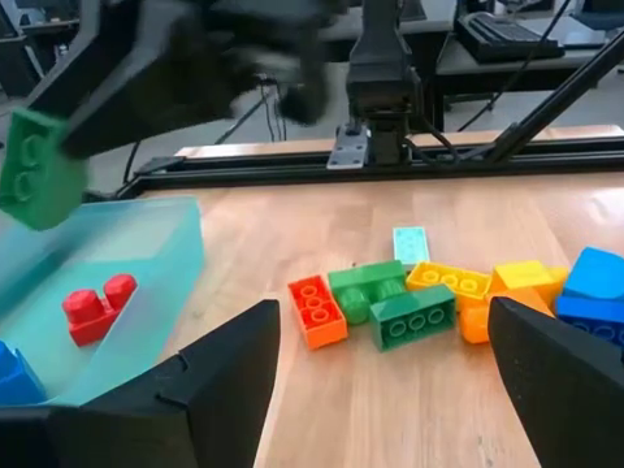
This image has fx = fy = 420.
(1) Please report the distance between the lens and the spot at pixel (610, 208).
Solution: About 0.43 m.
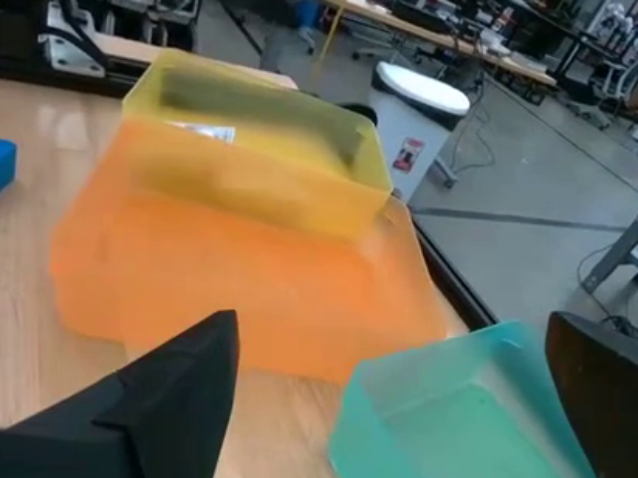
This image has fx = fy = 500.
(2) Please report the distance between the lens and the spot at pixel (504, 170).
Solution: About 3.54 m.
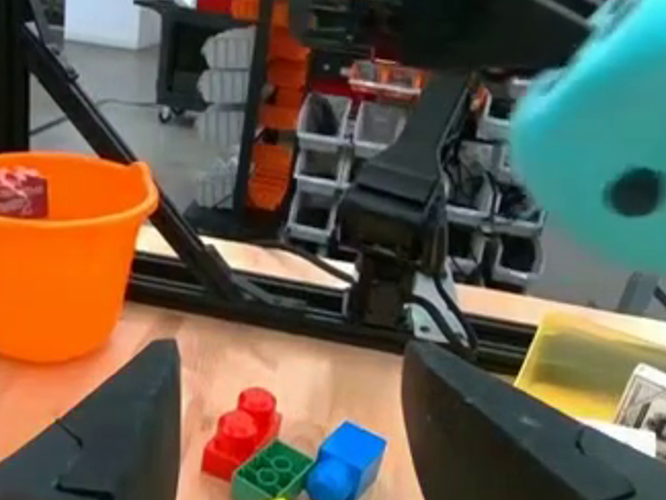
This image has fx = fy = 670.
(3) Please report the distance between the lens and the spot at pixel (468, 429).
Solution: About 0.09 m.
